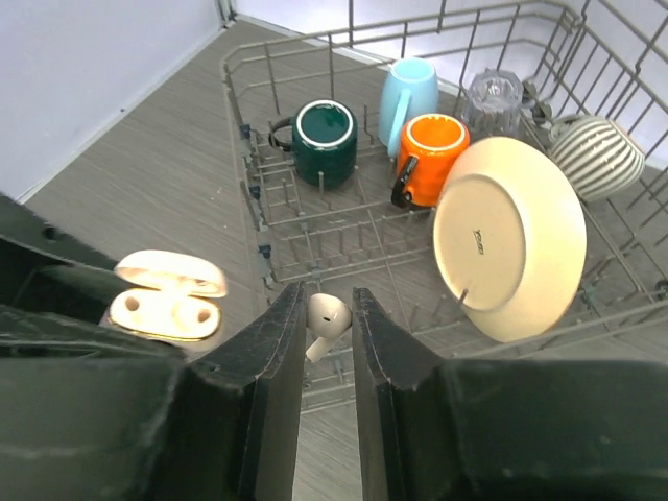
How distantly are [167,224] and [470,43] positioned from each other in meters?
0.520

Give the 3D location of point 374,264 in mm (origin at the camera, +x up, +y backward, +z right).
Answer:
(-19, -529, 50)

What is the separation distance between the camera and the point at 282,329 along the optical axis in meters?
0.100

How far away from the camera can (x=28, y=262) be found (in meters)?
0.210

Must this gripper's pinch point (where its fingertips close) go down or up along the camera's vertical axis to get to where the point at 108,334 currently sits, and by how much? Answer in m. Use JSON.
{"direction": "down", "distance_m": 0.022}

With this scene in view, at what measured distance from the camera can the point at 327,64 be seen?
0.754 m

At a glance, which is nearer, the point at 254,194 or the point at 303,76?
the point at 254,194

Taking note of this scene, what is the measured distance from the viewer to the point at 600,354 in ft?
1.561

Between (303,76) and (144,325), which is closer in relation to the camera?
(144,325)

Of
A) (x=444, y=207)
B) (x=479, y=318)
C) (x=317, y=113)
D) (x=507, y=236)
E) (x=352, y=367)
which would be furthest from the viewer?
(x=317, y=113)

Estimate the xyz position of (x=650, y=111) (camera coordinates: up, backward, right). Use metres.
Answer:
(0.204, -0.594, 0.463)

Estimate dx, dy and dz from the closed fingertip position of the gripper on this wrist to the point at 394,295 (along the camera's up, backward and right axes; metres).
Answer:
(-0.039, -0.362, 0.076)

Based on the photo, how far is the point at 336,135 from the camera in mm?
499

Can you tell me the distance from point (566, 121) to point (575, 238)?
303mm

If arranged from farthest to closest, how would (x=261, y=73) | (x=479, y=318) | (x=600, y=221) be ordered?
1. (x=261, y=73)
2. (x=600, y=221)
3. (x=479, y=318)

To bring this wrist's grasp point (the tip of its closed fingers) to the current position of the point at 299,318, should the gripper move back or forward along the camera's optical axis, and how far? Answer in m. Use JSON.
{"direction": "back", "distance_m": 0.038}

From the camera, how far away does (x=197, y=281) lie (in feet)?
0.660

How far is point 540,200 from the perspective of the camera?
13.10 inches

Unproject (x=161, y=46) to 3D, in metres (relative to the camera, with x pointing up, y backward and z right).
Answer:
(0.392, -0.779, -0.336)

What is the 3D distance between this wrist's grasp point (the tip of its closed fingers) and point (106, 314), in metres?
0.175

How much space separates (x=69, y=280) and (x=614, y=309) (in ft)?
1.863

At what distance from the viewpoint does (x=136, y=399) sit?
3.2 centimetres

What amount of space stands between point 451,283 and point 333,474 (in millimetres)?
237

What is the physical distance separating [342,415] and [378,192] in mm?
297

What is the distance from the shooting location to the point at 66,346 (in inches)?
7.40

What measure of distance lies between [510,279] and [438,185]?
0.589ft

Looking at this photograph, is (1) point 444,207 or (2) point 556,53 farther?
(2) point 556,53
